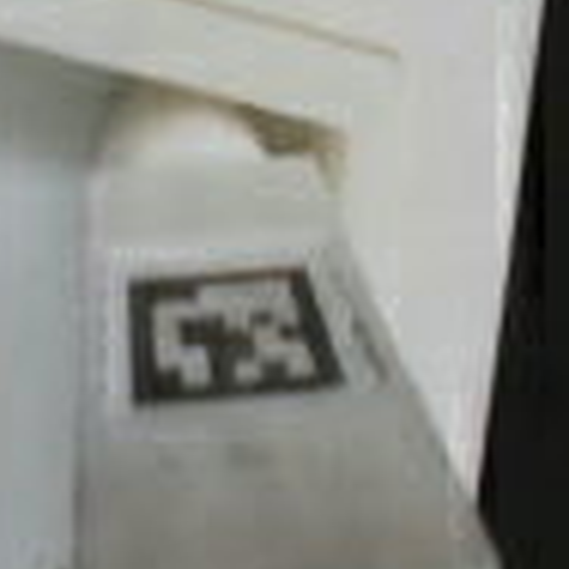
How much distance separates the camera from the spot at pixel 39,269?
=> 0.161 m
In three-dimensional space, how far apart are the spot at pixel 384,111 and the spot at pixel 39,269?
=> 0.061 m
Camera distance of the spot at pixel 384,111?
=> 0.141 m
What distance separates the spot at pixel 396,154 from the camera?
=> 0.143 m
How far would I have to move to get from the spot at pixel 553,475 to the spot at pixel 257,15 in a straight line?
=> 0.088 m
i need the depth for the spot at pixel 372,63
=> 0.140 m
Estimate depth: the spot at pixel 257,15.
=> 0.135 m
